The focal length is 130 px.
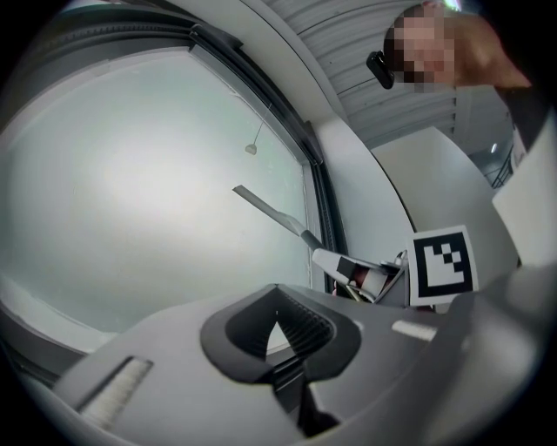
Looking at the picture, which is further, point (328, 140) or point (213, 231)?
point (328, 140)

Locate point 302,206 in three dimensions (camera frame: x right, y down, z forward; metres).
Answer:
(0.092, -0.070, 0.505)

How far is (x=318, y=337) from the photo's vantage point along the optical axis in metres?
0.061

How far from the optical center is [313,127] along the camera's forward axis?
0.966 meters

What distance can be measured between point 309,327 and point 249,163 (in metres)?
0.342

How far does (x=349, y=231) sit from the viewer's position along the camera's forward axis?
1.524 ft

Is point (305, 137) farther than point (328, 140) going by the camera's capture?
No

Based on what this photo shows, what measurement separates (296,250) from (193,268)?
277mm

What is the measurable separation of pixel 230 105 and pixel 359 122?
1613mm

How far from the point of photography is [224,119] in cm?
27.8

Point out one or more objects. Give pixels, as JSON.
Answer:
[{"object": "squeegee", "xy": [270, 208]}]

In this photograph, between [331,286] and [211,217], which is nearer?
[211,217]

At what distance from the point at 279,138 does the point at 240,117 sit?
0.746ft

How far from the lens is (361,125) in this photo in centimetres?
118.6

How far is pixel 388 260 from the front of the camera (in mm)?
334

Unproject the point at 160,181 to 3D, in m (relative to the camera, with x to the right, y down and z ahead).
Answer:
(-0.162, -0.058, 0.139)

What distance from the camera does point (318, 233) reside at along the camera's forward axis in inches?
17.64

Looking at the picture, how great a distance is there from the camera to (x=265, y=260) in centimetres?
26.5
